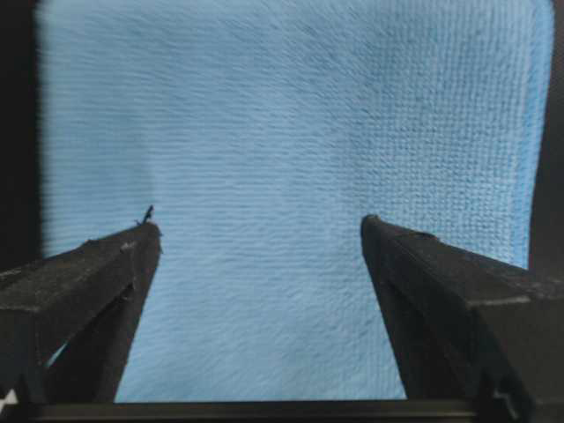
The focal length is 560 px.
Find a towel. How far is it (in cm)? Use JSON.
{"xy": [265, 132], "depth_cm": 18.2}
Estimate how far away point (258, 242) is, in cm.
18.7
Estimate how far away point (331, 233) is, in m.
0.187
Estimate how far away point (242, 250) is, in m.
0.188
